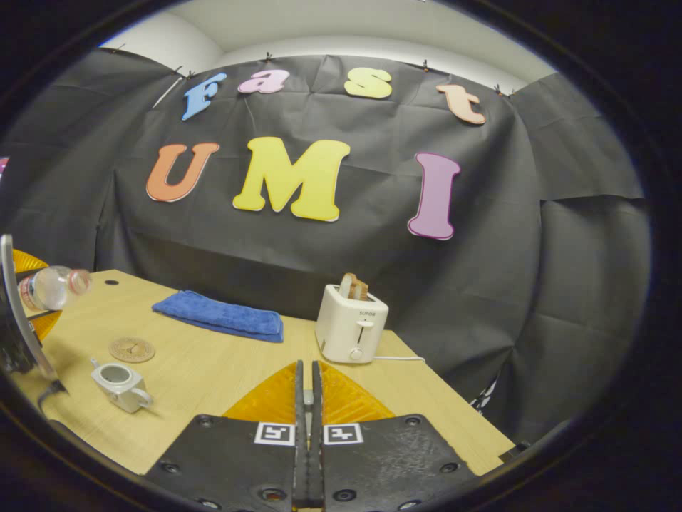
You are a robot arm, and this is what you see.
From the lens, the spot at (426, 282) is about 0.67 m away.
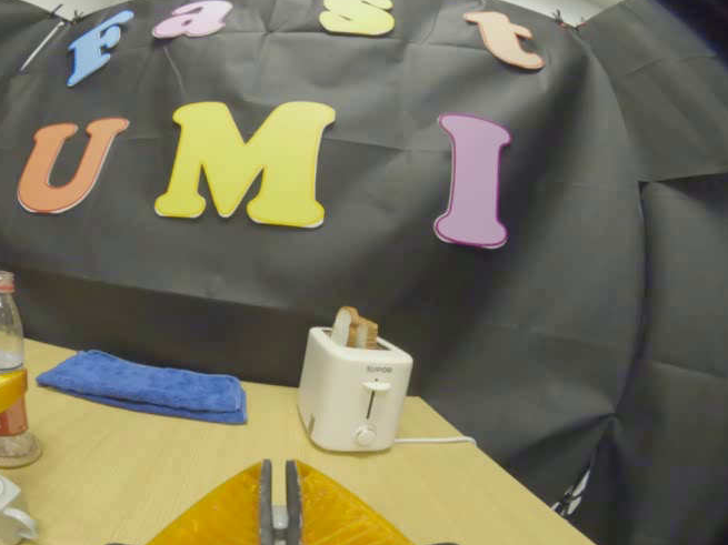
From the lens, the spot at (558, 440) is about 0.64 m away.
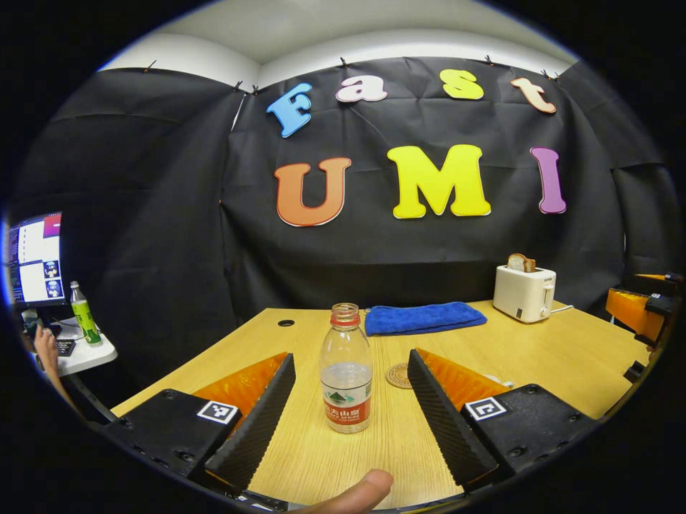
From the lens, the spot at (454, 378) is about 0.10 m away.
